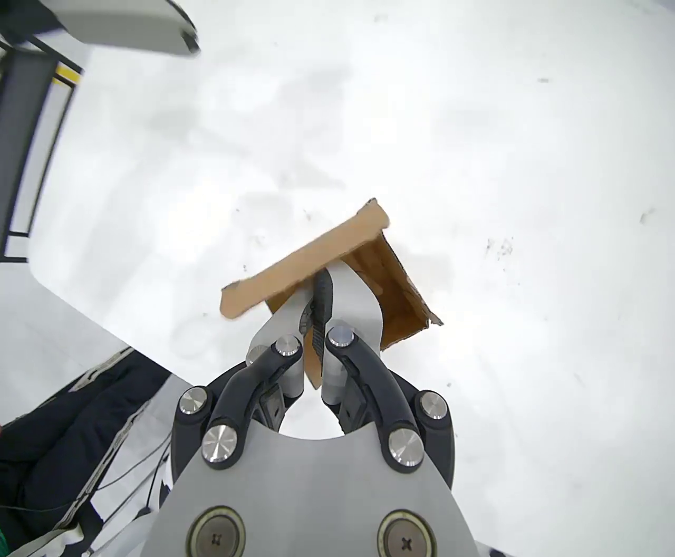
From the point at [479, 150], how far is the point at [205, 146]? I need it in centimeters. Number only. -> 30
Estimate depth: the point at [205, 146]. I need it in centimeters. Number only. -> 29
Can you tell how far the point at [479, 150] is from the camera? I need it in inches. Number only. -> 9
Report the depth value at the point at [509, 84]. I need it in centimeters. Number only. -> 22
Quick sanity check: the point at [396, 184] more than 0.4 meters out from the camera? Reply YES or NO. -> NO
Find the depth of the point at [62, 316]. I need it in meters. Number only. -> 1.23
